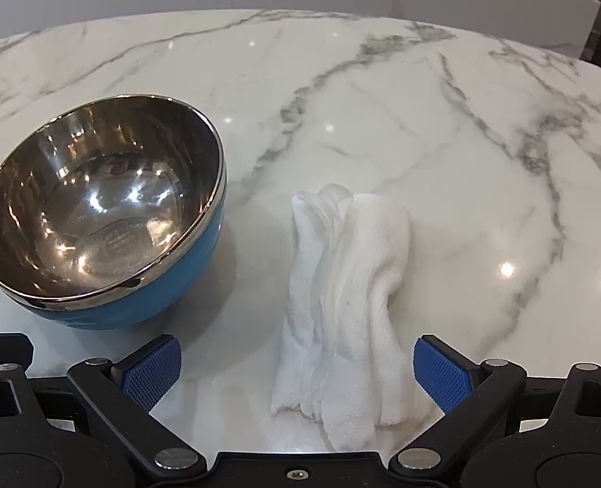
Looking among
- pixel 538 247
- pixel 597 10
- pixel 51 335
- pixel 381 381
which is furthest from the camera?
pixel 597 10

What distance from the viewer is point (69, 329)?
20.1 centimetres

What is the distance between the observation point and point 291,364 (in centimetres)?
19.3

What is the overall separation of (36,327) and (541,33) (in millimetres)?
1611

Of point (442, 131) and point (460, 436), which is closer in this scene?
point (460, 436)

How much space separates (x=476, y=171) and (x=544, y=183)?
60 mm

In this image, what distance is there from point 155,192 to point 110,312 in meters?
0.088

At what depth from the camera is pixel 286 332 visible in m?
0.205

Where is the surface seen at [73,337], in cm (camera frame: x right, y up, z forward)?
(-12.4, -5.2, 19.9)

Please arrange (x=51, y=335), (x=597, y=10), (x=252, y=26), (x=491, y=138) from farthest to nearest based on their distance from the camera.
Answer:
1. (x=597, y=10)
2. (x=252, y=26)
3. (x=491, y=138)
4. (x=51, y=335)

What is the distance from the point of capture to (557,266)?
0.768ft

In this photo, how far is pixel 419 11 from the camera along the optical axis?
1.201 meters

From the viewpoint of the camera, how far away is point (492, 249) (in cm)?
24.1

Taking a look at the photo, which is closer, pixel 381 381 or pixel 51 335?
pixel 381 381

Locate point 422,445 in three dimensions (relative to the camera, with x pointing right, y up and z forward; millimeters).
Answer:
(20, -33, 60)

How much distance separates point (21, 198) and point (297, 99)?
222mm

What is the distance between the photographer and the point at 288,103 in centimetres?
31.9

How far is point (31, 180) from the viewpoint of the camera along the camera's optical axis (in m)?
0.192

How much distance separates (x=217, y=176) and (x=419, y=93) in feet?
0.784

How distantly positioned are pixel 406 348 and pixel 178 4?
1468mm

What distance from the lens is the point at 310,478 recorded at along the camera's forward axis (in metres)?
0.054

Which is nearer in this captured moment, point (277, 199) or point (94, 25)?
point (277, 199)

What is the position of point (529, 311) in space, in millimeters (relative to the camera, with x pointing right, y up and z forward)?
(135, -40, 215)
